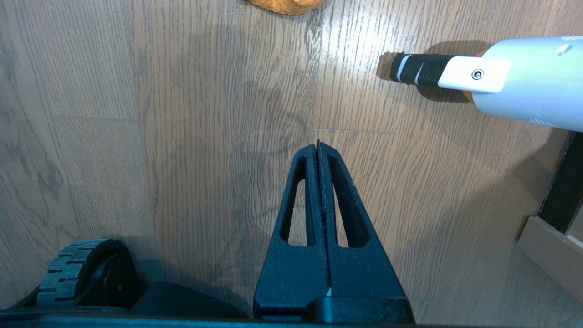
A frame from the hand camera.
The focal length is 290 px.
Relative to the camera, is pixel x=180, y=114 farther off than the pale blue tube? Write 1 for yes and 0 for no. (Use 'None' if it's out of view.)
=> 1
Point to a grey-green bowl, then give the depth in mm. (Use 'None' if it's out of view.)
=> None
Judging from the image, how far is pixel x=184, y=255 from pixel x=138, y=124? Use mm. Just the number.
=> 234
